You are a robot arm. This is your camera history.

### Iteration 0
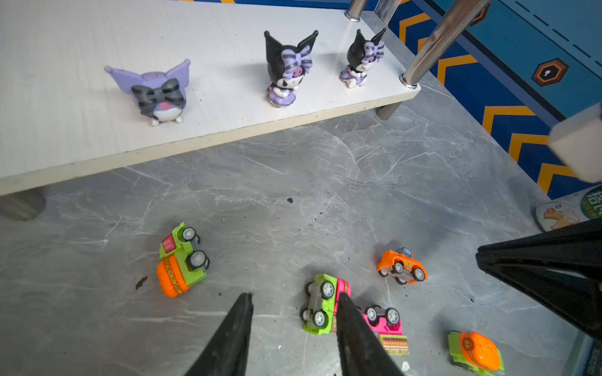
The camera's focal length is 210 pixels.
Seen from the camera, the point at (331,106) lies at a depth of 25.0 cm.

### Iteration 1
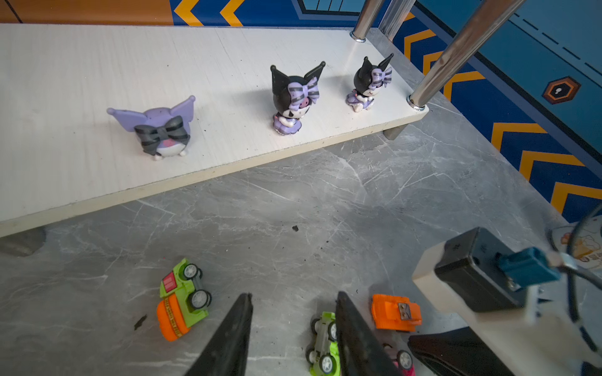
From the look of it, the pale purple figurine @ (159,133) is 14.4 cm from the camera.
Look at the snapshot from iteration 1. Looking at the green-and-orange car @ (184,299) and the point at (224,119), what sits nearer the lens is the green-and-orange car @ (184,299).
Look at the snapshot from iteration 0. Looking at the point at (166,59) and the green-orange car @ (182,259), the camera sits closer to the green-orange car @ (182,259).
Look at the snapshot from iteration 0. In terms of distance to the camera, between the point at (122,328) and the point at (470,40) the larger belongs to the point at (470,40).
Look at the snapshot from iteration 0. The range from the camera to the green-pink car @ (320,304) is 18.6 cm.
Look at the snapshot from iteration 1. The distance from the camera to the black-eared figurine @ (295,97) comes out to 17.4 cm.
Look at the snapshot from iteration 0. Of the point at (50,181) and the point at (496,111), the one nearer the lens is the point at (50,181).
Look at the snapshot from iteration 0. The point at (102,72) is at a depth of 18.6 cm.
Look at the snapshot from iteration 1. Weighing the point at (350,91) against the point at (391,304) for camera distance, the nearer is the point at (391,304).
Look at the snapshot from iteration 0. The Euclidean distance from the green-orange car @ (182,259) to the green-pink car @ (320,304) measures 12.3 cm.
